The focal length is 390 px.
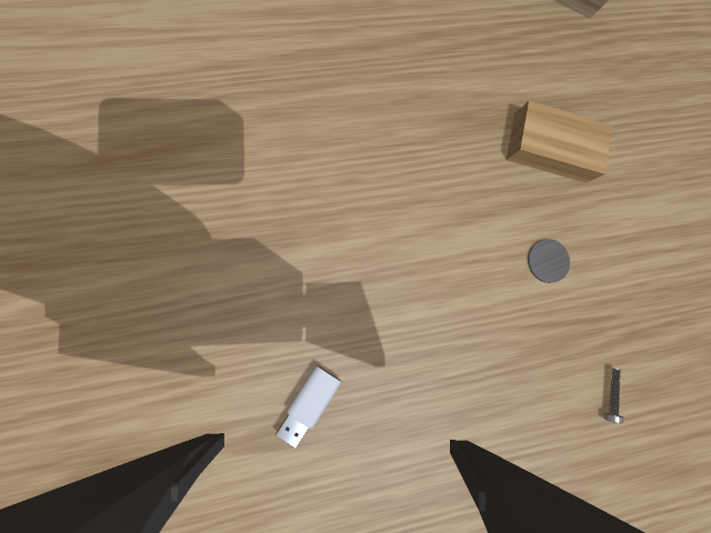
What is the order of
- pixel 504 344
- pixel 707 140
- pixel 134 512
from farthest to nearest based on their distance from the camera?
pixel 707 140 → pixel 504 344 → pixel 134 512

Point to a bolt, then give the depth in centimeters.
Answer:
(614, 399), 22.0 centimeters

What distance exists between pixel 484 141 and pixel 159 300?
0.20 metres

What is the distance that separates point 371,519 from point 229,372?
105 millimetres

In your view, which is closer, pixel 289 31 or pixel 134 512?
pixel 134 512

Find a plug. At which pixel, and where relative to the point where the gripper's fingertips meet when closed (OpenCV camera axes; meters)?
[308,405], offset (-0.016, 0.003, 0.048)

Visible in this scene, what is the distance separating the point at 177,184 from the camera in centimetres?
20.7

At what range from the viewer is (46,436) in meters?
0.19

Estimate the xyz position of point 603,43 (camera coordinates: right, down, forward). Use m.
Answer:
(0.160, -0.143, 0.252)

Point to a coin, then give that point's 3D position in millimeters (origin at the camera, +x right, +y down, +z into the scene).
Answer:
(549,261), at (113, -3, 228)

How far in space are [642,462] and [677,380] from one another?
0.173 feet

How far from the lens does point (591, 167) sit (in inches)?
8.79

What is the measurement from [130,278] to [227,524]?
132 mm

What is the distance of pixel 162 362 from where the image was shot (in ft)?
0.65

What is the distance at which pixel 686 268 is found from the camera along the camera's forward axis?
242 mm

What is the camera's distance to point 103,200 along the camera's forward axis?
20.2cm

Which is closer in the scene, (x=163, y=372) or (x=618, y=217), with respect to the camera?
(x=163, y=372)

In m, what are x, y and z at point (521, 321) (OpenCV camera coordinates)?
(0.095, 0.031, 0.224)

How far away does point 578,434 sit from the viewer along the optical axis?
22.2 centimetres

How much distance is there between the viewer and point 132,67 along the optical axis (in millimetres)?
211

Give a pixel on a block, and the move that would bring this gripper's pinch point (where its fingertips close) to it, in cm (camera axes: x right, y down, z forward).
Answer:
[559, 142], offset (12.3, -13.6, 7.6)
